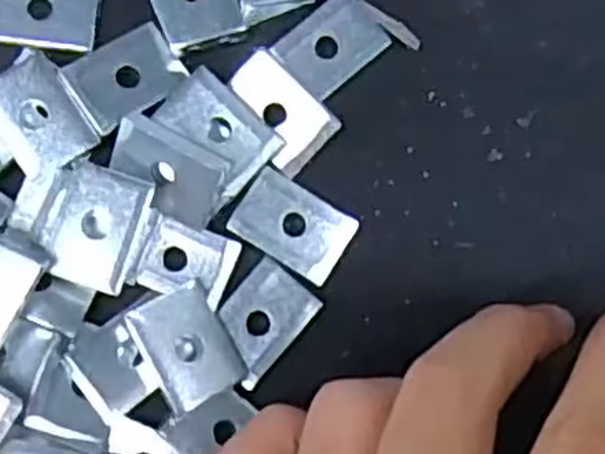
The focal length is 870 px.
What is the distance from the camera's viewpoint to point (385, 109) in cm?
22.9

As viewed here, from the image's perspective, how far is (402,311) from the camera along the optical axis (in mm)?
226

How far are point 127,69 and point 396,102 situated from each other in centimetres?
7.0

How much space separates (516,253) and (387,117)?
4.9cm

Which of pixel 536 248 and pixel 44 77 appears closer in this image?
pixel 44 77

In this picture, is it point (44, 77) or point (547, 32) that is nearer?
point (44, 77)

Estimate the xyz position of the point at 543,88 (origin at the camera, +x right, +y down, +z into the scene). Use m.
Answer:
(0.064, -0.037, 0.235)

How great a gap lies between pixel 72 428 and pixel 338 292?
0.07m

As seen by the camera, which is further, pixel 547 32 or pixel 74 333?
pixel 547 32

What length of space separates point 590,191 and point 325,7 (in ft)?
0.28

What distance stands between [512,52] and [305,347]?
0.10 m

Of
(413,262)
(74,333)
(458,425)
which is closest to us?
(458,425)

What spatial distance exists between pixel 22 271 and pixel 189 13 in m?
0.07

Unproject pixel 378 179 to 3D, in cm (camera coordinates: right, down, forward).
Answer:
(2.0, -1.2, 22.8)

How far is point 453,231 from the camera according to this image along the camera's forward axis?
9.02 inches

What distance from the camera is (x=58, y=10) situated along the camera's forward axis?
217 millimetres

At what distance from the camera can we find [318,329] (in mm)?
222

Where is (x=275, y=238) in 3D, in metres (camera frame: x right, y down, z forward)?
(-0.007, 0.003, 0.222)

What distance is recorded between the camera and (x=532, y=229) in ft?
0.76

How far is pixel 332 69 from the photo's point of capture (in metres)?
0.22

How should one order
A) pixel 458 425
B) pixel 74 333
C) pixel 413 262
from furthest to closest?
1. pixel 413 262
2. pixel 74 333
3. pixel 458 425

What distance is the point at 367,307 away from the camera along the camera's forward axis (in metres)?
0.23

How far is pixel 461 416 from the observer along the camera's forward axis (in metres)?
0.17
